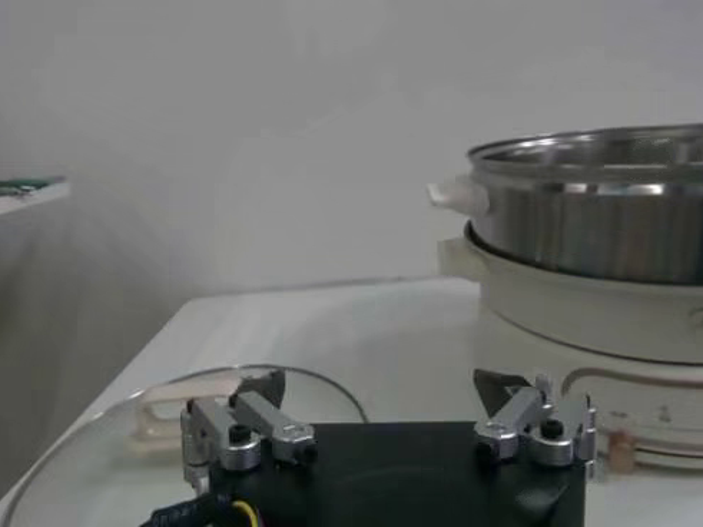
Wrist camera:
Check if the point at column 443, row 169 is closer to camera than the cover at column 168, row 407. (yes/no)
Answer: No.
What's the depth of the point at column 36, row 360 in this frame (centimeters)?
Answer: 82.7 cm or so.
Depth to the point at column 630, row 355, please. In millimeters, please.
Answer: It's roughly 311 mm from the lens.
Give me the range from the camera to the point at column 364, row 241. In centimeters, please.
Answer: I'd say 74.2 cm.
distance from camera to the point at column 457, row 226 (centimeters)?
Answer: 72.8 cm from the camera.
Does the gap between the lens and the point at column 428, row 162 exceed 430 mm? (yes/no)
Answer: Yes.
